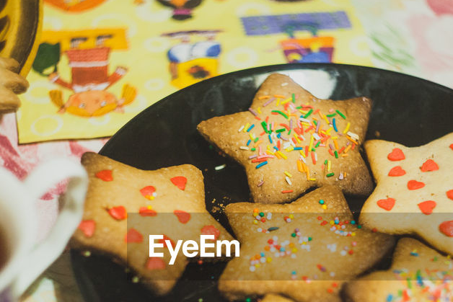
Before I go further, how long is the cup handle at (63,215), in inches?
2.1 inches, roughly.
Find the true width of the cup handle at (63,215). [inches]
The cup handle at (63,215): about 0.9 inches.
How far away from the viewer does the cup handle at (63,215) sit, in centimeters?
Around 31.5 centimeters.
